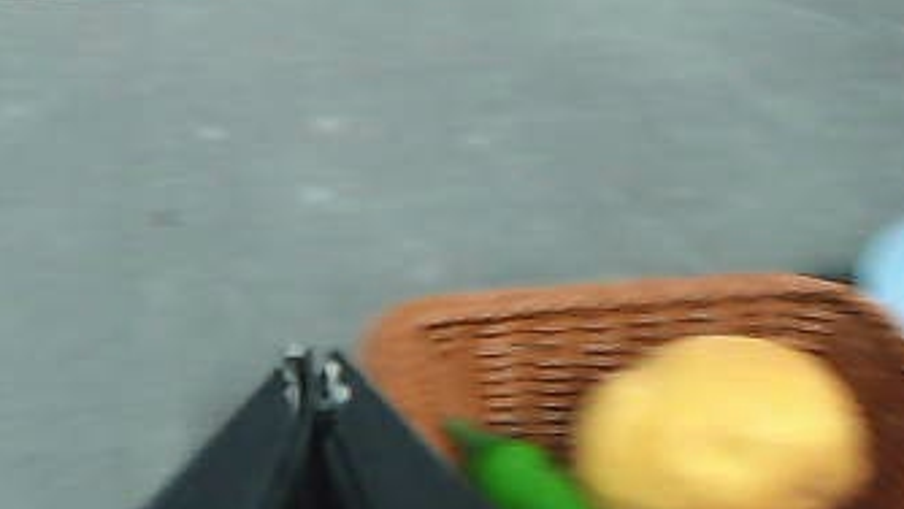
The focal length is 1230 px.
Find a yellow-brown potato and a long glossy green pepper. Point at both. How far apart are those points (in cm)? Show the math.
Yellow-brown potato: pixel (718, 442), depth ≈ 37.9 cm
Long glossy green pepper: pixel (507, 469), depth ≈ 39.3 cm
Difference in the image plane ≈ 6.4 cm
Depth difference = 39.3 - 37.9 = 1.4 cm
Total distance = √(difference in the image plane² + depth difference²) = √(6.4² + 1.4²) = 6.6 cm
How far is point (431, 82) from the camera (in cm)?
71.2
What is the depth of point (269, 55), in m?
0.739
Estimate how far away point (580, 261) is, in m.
0.565
